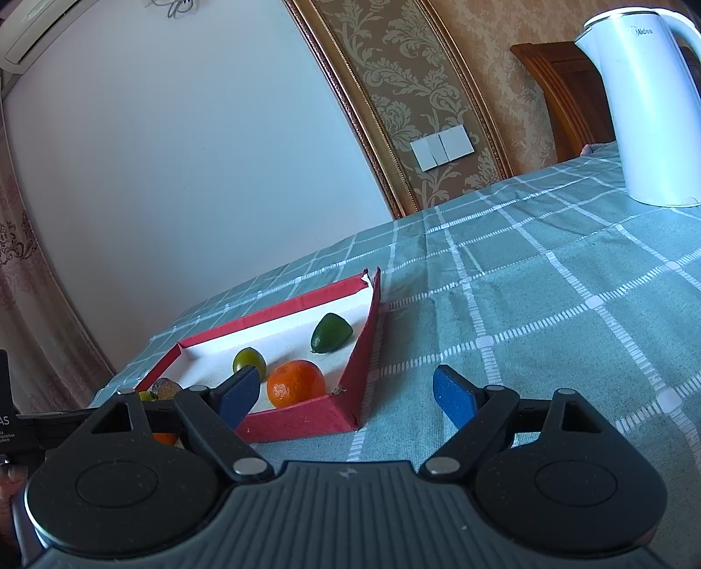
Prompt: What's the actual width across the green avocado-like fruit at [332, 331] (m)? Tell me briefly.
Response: About 0.029 meters across.

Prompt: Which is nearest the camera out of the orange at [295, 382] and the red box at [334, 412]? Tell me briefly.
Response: The red box is in front.

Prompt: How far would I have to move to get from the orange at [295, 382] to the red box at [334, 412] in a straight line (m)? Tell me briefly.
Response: It's about 0.046 meters.

